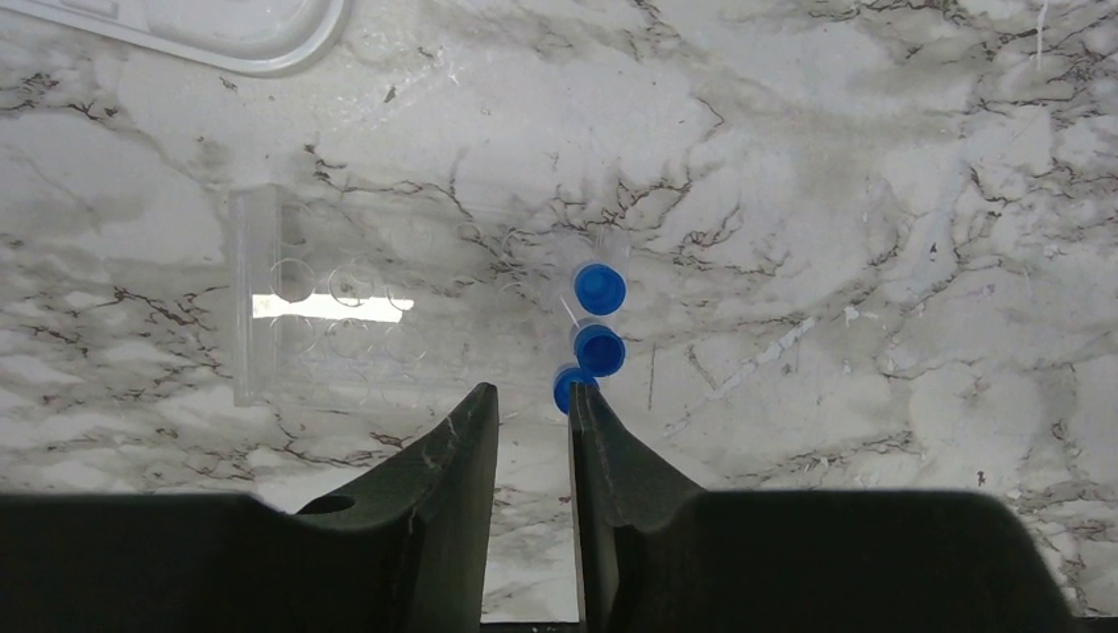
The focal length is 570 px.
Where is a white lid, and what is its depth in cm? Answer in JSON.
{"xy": [245, 36], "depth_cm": 18.7}
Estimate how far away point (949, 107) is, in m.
0.238
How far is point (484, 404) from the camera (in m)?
0.126
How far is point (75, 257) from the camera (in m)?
0.209
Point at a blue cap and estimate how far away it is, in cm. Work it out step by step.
Position in the image: (599, 282)
Edge pixels: (574, 288), (625, 288)
Size in the image = 625 - 574 = 51 px
Real size: about 1.4 cm
Distance = focal length * real size / size in the image = 570 * 1.4 / 51 = 15.6 cm
